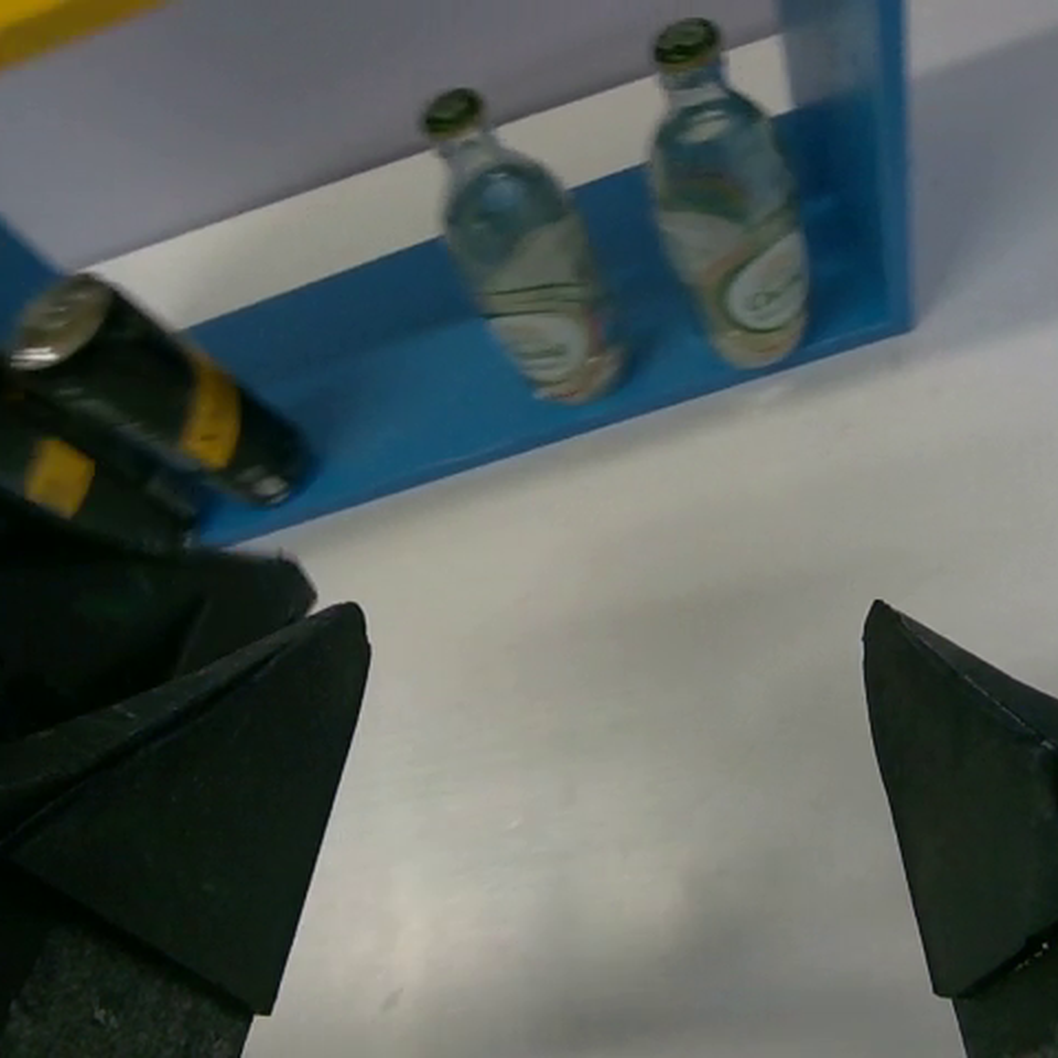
Query: Is the dark can at column 91, row 351 more than 3 centimetres wide, edge to edge?
Result: yes
Query: Between the dark can at column 91, row 351 and the green cap at column 691, row 42, what's closest to the camera?
Result: green cap
